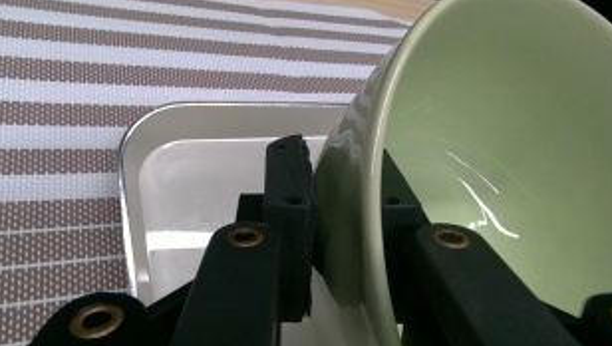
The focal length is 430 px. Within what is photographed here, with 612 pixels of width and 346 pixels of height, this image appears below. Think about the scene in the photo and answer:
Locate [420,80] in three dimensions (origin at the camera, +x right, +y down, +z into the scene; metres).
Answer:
(0.034, -0.028, 0.131)

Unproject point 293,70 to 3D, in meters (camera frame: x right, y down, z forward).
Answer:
(-0.007, -0.057, 0.239)

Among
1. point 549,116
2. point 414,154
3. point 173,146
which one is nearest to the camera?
point 549,116

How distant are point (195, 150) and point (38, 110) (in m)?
0.064

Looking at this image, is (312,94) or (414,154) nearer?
(414,154)

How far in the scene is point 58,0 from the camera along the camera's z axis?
0.202 meters

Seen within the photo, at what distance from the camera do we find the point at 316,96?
23.5 centimetres

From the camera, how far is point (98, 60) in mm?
192

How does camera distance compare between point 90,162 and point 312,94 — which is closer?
point 90,162

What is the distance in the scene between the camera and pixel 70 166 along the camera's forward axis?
0.542 ft

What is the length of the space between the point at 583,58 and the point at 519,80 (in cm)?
1.7

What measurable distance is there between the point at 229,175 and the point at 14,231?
82 mm

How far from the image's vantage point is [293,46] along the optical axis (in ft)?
0.820

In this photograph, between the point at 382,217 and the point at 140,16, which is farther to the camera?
the point at 140,16

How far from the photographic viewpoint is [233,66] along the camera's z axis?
22.3cm

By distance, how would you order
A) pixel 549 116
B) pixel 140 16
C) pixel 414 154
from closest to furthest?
pixel 549 116 < pixel 414 154 < pixel 140 16

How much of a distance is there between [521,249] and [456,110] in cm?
5.3

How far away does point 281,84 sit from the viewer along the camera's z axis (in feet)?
0.754

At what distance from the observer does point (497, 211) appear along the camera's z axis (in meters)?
0.153

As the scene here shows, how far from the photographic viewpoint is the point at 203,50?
0.221 metres

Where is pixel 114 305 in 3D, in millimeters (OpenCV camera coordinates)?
(-26, 18, 58)

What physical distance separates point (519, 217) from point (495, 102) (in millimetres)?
41
